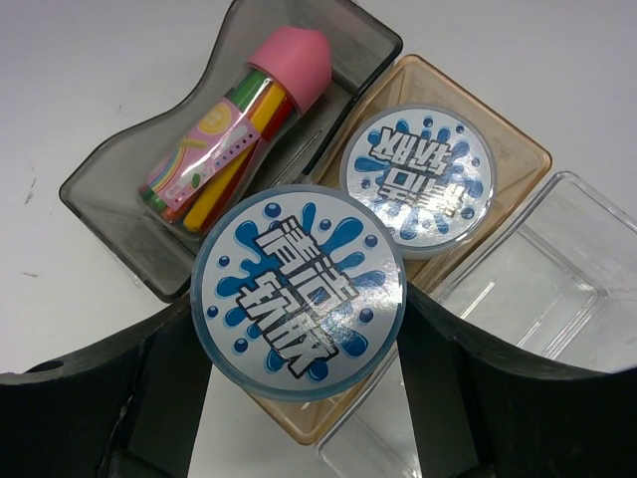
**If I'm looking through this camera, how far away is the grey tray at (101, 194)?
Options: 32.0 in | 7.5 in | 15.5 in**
7.5 in

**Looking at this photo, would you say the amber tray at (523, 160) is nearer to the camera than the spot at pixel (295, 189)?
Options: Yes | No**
No

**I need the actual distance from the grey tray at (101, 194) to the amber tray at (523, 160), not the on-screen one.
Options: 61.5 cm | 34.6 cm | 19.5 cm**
19.5 cm

